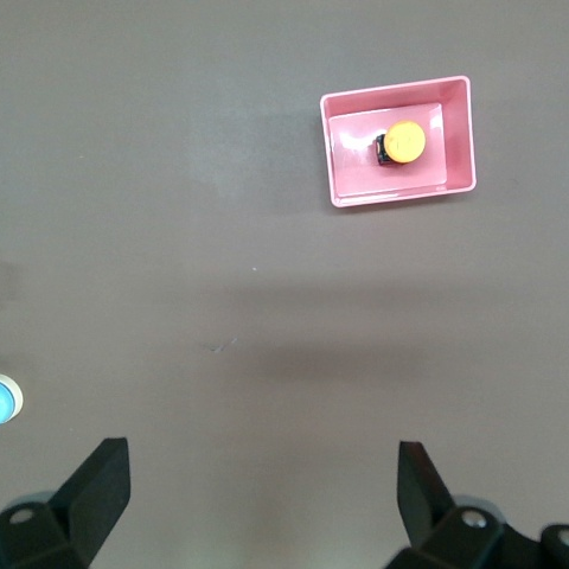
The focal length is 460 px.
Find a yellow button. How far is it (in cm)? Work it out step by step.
Position in the image: (404, 139)
Endpoints: (404, 121), (404, 162)
Span in the image = 162 - 121 = 41 px
Actual span: about 3.9 cm
Depth = focal length * actual span / span in the image = 460 * 3.9 / 41 = 43.8 cm
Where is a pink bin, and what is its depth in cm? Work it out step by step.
Position in the image: (439, 103)
Endpoints: (326, 151), (471, 133)
Span in the image = sqrt((471 - 326)^2 + (151 - 133)^2) = 146 px
Actual span: about 15.2 cm
Depth = focal length * actual span / span in the image = 460 * 15.2 / 146 = 47.9 cm
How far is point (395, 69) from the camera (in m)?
0.501
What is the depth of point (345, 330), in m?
0.554
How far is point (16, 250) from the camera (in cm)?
54.8
